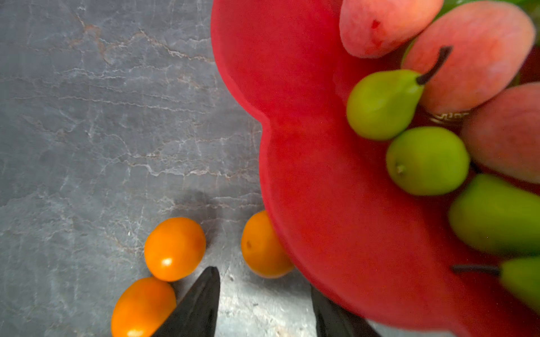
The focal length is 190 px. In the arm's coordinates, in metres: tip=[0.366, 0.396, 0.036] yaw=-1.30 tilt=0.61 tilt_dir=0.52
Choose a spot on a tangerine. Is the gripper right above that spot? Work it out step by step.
Tangerine: pixel (263, 245)
Where the gripper would land: (265, 275)
Gap right in the image ~ -0.001 m
Gap up in the image ~ 0.015 m
Image right, in the arm's axes = (cos(yaw), sin(yaw)) = (cos(-1.30), sin(-1.30)) = (0.267, -0.964)
Image up, in the arm's axes = (-sin(yaw), cos(yaw)) = (0.964, 0.267)
Move = gap right * image right + gap up * image up = -0.001 * (0.267, -0.964) + 0.015 * (0.964, 0.267) = (0.014, 0.005) m
Target = tip + move = (0.366, 0.396) + (0.014, 0.005) = (0.380, 0.401) m
Distance to move = sqrt(0.014**2 + 0.005**2) = 0.015 m
Lined up (within 0.02 m)? 0.015 < 0.02, so yes
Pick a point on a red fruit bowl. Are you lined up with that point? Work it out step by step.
Red fruit bowl: pixel (292, 151)
Where the gripper would land: (265, 275)
Gap right in the image ~ 0.014 m
Gap up in the image ~ 0.055 m
Image right, in the arm's axes = (cos(yaw), sin(yaw)) = (cos(-1.30), sin(-1.30)) = (0.267, -0.964)
Image up, in the arm's axes = (-sin(yaw), cos(yaw)) = (0.964, 0.267)
Move = gap right * image right + gap up * image up = 0.014 * (0.267, -0.964) + 0.055 * (0.964, 0.267) = (0.057, 0.001) m
Target = tip + move = (0.366, 0.396) + (0.057, 0.001) = (0.423, 0.397) m
Distance to move = sqrt(0.057**2 + 0.001**2) = 0.057 m
Lined up (within 0.02 m)? 0.057 >= 0.02, so no
